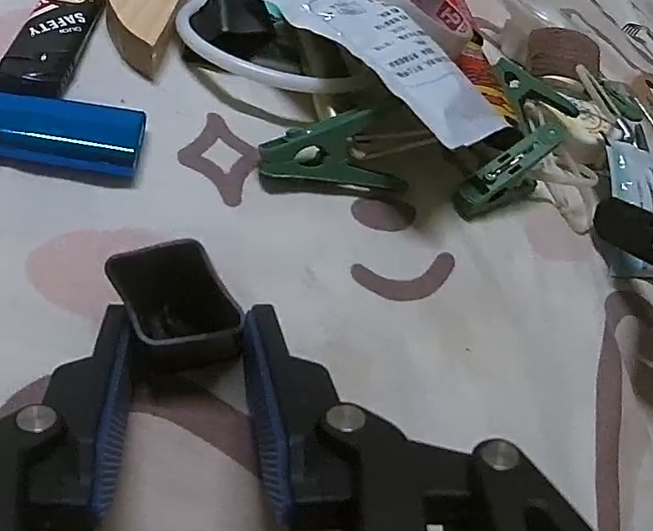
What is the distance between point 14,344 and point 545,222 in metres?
0.19

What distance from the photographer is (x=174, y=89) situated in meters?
0.16

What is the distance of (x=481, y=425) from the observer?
5.56 inches

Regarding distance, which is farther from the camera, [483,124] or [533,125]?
[533,125]

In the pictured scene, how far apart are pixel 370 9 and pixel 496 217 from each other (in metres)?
0.09

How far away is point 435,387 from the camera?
14.2 centimetres

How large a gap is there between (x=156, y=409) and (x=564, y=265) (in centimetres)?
15.6

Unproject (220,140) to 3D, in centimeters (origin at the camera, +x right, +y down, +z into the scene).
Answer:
(-3.4, -4.0, 15.9)

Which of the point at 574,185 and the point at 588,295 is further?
the point at 574,185

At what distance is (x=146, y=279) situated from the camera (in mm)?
112

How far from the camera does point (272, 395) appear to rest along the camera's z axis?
92 mm

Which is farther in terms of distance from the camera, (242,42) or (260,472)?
(242,42)

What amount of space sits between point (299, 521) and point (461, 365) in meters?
0.09

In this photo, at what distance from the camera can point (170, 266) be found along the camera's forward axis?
115 millimetres

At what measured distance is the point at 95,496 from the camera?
0.219 ft

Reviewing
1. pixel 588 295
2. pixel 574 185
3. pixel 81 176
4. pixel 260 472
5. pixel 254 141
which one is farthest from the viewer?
pixel 574 185

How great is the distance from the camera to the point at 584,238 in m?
0.20

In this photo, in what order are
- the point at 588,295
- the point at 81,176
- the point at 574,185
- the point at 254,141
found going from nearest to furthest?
the point at 81,176
the point at 254,141
the point at 588,295
the point at 574,185

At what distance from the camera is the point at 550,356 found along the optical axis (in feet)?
0.53

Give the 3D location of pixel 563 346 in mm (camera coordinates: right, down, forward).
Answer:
(85, 30, 167)

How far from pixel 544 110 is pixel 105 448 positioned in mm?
223

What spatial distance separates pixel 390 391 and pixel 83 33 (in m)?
0.16

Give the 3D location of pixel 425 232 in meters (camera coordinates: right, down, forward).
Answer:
(0.033, -0.010, 0.170)
